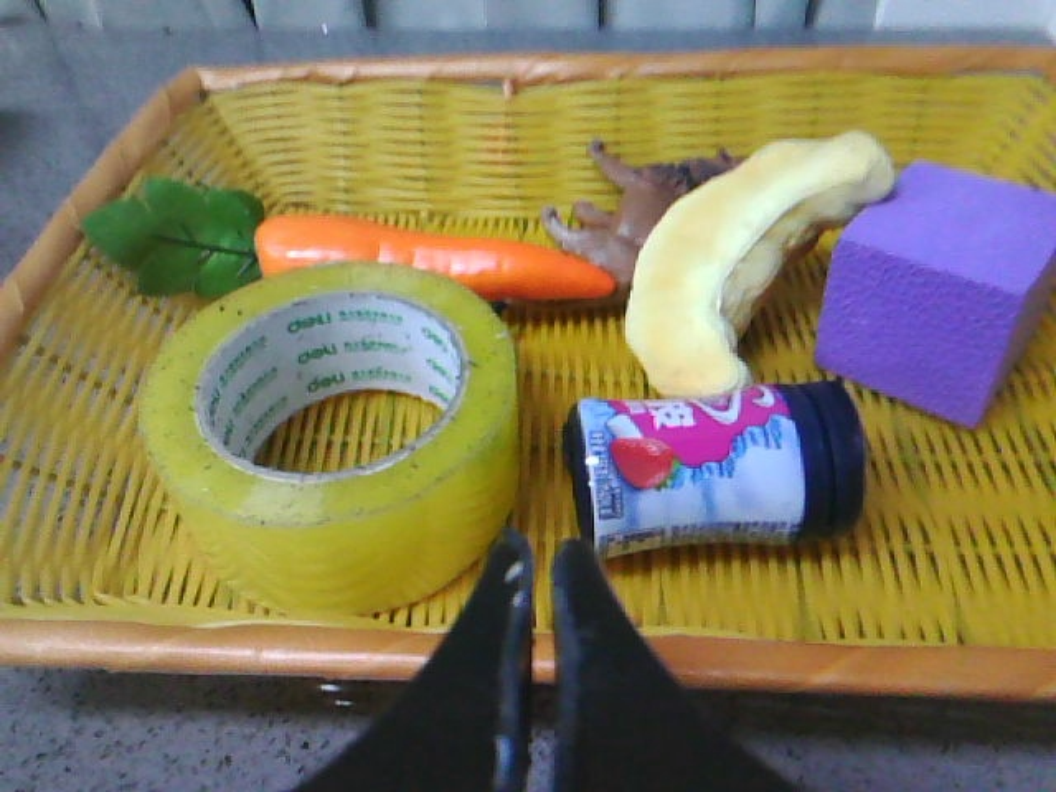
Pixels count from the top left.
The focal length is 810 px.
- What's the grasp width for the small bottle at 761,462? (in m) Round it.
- 0.04 metres
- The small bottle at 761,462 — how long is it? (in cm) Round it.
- 8 centimetres
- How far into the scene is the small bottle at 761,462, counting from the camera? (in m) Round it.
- 0.22 metres
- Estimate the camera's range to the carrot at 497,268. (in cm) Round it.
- 31 centimetres
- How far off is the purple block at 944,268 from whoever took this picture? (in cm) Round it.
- 25 centimetres
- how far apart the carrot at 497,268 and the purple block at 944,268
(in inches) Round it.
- 6 inches
